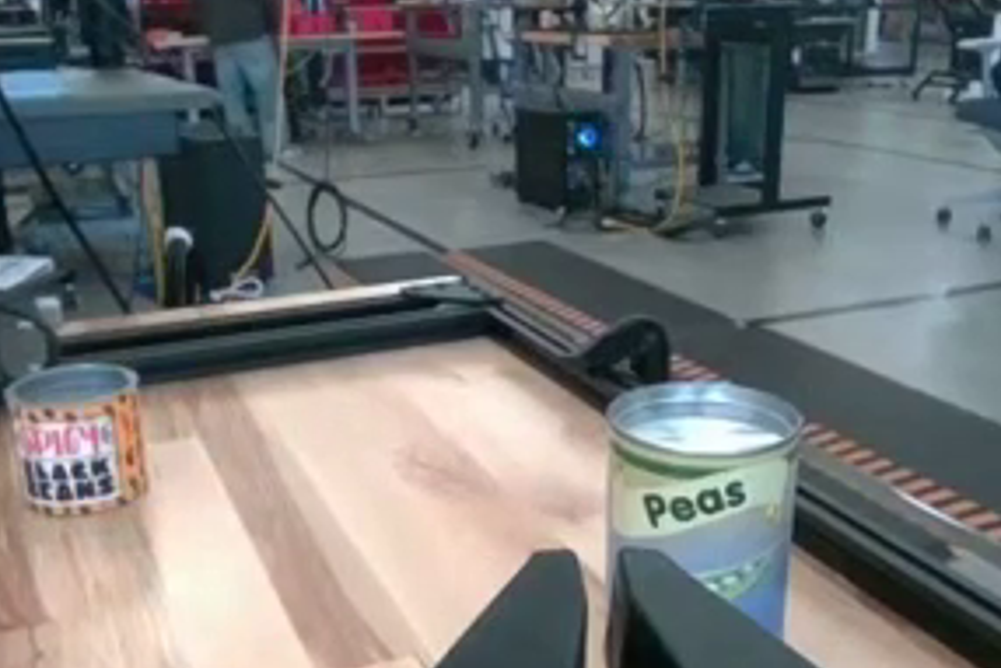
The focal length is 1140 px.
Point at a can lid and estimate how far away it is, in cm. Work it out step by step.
Position in the image: (722, 421)
Edge pixels: (610, 419), (799, 419)
Size in pixels = 799 - 610 = 189 px
Real size ≈ 6.6 cm
Distance = focal length × real size / size in pixels = 1140 × 6.6 / 189 = 39.8 cm
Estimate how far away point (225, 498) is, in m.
0.580
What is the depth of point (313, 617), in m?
0.473
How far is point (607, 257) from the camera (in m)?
4.362
